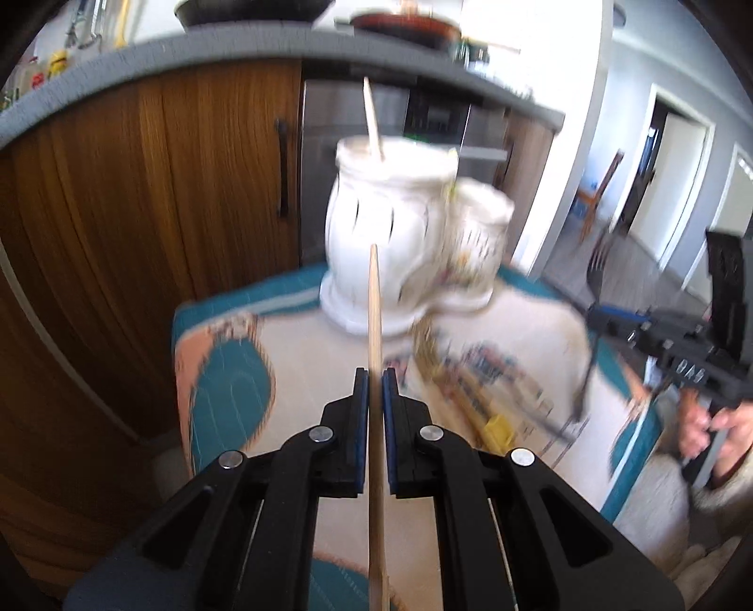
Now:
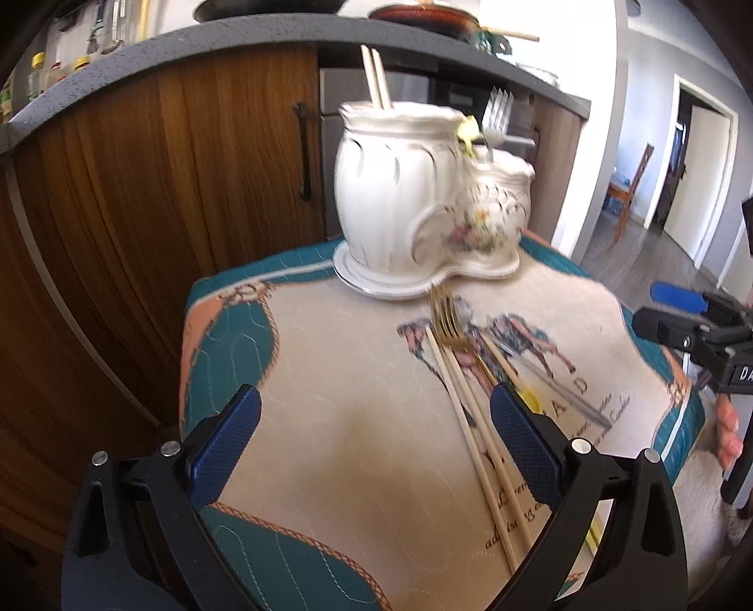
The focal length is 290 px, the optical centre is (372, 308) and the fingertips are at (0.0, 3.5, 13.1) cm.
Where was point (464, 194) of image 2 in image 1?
[449, 239]
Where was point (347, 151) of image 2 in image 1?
[340, 197]
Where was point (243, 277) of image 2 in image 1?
[229, 308]
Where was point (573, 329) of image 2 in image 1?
[541, 352]
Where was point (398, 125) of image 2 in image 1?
[394, 181]
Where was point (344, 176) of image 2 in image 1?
[337, 222]
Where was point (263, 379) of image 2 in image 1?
[265, 417]
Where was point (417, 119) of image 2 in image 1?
[413, 179]
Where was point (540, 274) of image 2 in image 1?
[511, 301]
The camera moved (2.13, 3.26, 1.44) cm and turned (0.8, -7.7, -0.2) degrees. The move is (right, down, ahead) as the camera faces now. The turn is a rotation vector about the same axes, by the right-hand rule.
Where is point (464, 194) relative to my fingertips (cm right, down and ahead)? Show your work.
Match in image 1: (449, 239)
Lens distortion: too large to triangulate
Depth ≈ 18.9 cm
Right of the camera ≈ 6.6 cm
Down from the camera ≈ -8.1 cm
Offset = (right, down, depth) - fingertips = (6.6, -8.1, 18.9) - (0.0, 3.5, 13.1) = (6.6, -11.6, 5.8) cm
Between the fingers? no
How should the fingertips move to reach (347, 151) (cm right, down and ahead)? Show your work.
Match in image 1: (340, 197)
Lens distortion: too large to triangulate
Depth ≈ 16.9 cm
Right of the camera ≈ -1.6 cm
Down from the camera ≈ -10.2 cm
Offset = (right, down, depth) - fingertips = (-1.6, -10.2, 16.9) - (0.0, 3.5, 13.1) = (-1.6, -13.7, 3.8) cm
Between the fingers? no
